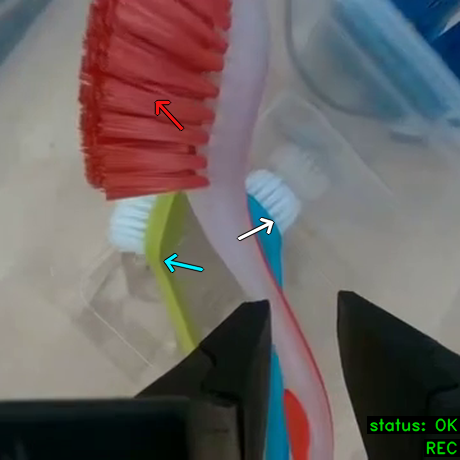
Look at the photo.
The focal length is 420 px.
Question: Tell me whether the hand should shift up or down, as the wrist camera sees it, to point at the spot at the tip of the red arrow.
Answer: Should be up.

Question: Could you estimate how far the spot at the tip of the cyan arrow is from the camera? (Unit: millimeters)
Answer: Depth: 227 millimeters.

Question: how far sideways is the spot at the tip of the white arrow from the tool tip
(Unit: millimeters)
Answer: Close to 5 millimeters left.

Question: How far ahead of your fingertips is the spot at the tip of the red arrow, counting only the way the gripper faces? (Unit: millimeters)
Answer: 8 millimeters along the approach axis.

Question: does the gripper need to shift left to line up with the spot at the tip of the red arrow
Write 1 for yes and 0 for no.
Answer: 1

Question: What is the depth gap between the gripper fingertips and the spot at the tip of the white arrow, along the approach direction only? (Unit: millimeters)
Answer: 100 millimeters.

